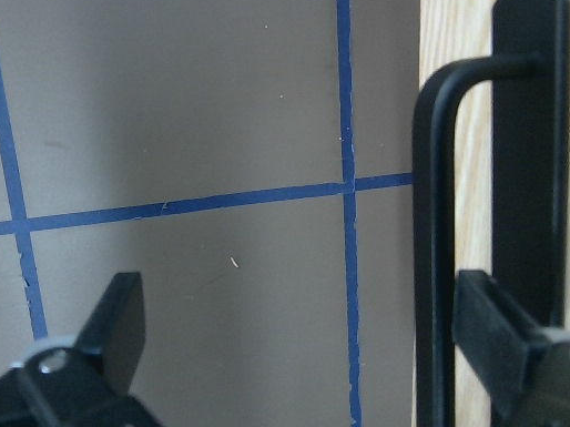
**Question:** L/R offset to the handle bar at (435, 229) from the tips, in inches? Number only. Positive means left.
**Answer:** -1.4

